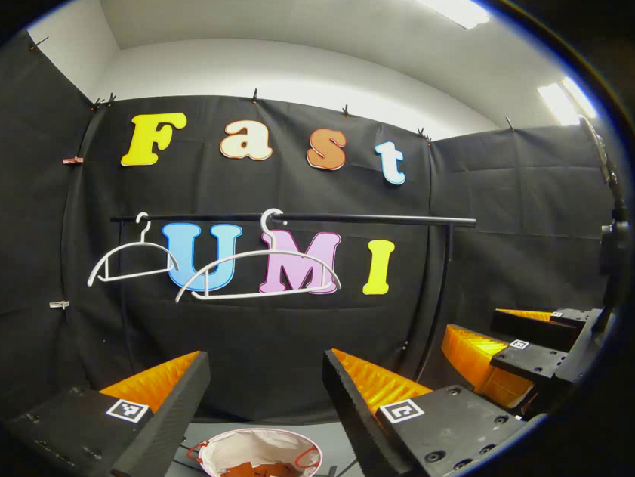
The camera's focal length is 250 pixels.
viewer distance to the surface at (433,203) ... 1.23 m.
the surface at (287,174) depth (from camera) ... 1.07 m.
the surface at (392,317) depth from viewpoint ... 1.20 m.
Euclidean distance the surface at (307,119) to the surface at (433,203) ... 0.83 m.
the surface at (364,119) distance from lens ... 1.17 m.
